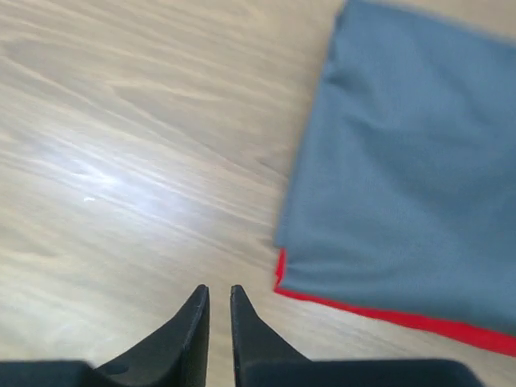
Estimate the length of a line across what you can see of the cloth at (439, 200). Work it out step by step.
True span ≈ 19.9 cm
Endpoints: (406, 325), (485, 35)
Span in pixels = sqrt((485 - 406)^2 + (325 - 35)^2) = 301 px
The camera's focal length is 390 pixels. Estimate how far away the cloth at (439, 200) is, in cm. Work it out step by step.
Depth = focal length * true span / span in pixels = 390 * 19.9 / 301 = 25.8 cm
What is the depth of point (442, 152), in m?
0.251
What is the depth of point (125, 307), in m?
0.311
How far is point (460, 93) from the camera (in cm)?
25.2
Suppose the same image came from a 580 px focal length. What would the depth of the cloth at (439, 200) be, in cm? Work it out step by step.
Depth = focal length * true span / span in pixels = 580 * 19.9 / 301 = 38.3 cm
